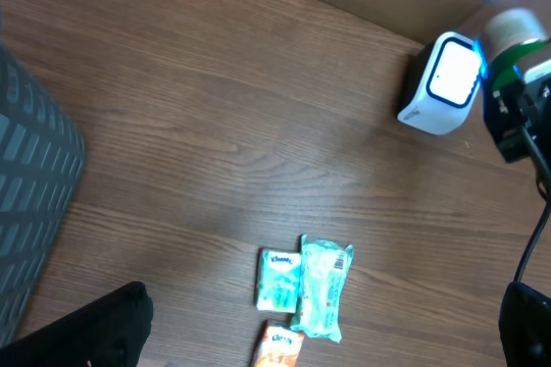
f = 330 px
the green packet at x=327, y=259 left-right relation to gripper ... right
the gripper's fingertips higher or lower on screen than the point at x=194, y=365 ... higher
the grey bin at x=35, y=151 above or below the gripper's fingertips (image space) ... above
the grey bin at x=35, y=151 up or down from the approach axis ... down
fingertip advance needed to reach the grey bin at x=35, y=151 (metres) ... 0.178
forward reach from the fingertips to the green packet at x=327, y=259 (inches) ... 11.2
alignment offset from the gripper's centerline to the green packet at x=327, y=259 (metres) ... right 0.021, down 0.213
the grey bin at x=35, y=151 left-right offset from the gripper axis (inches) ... left 8.8
